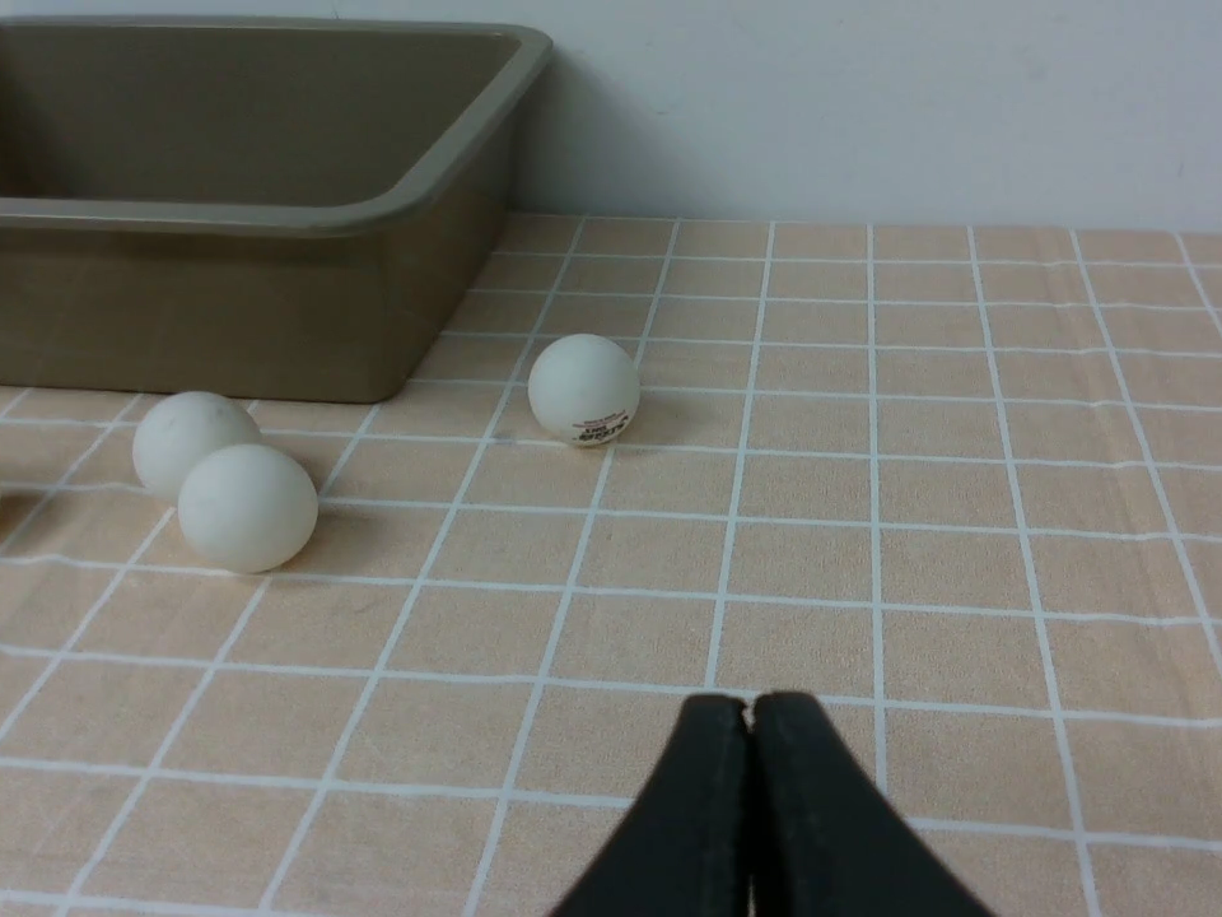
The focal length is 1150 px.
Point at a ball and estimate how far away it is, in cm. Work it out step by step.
Position in the image: (581, 380)
Edge pixels: (528, 389), (639, 389)
Span in pixels = 639 - 528 = 111 px
True span ≈ 3.9 cm
Depth = focal length * true span / span in pixels = 1150 * 3.9 / 111 = 40.4 cm
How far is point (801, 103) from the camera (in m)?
0.550
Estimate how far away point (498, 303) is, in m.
0.514
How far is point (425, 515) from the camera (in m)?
0.391
